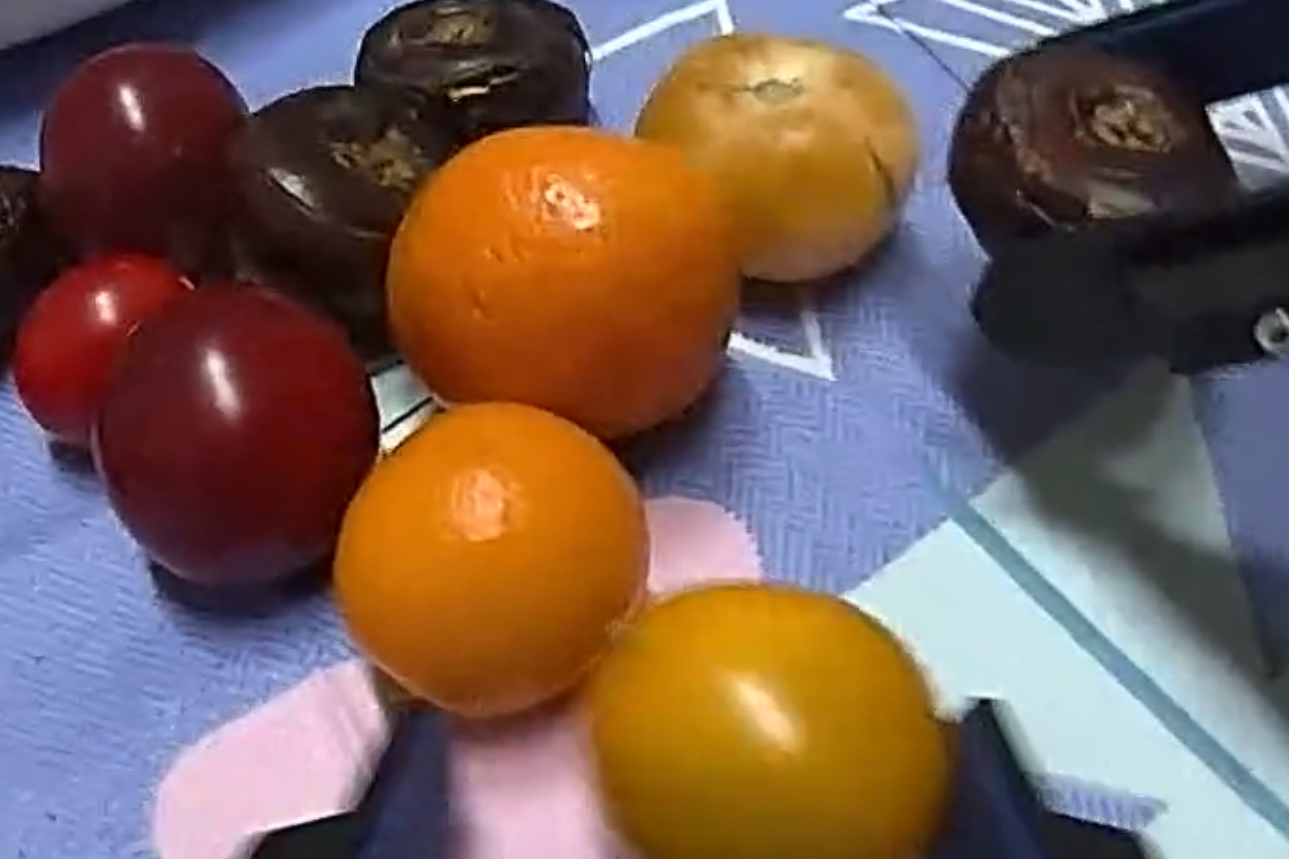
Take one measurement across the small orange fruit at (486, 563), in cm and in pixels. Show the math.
True span ~ 3.5 cm
Opposite edges: (396, 682), (586, 431)
Span in pixels = sqrt((586 - 396)**2 + (682 - 431)**2) = 315 px
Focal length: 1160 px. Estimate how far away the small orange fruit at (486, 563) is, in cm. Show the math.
Distance from the camera = focal length * true span / span in pixels = 1160 * 3.5 / 315 = 12.9 cm
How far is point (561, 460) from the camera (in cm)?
12.7
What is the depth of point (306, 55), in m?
0.223
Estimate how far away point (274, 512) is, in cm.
13.1
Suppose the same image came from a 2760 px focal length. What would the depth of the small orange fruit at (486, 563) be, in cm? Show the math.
Distance from the camera = focal length * true span / span in pixels = 2760 * 3.5 / 315 = 30.7 cm
